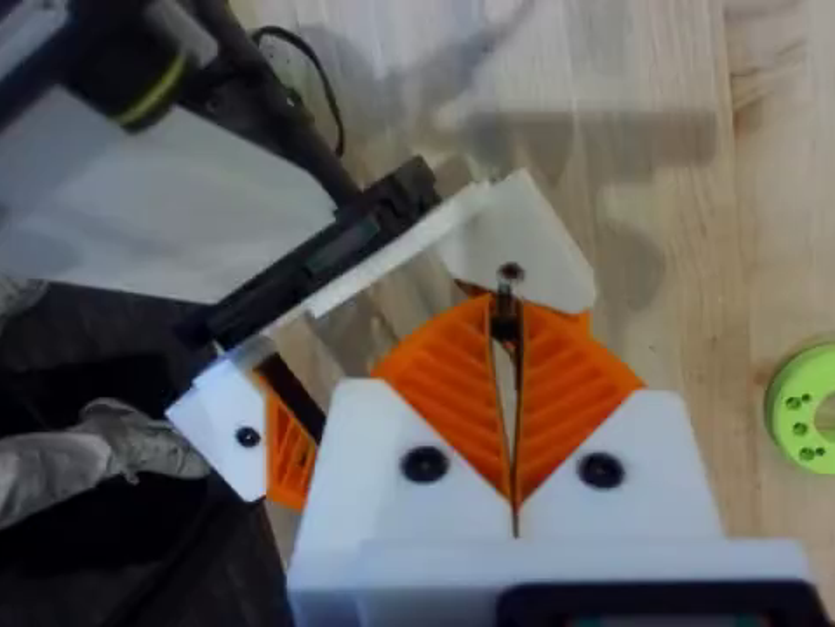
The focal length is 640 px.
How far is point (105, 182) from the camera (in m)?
0.149
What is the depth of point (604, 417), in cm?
15.7
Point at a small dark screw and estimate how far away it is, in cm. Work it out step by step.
Pixel: (423, 464)
Endpoints: (400, 465), (447, 465)
Size in the image = 447 - 400 = 47 px
Actual size ~ 1.0 cm
Depth = focal length * actual size / size in the image = 640 * 1.0 / 47 = 13.6 cm
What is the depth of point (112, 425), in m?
1.256
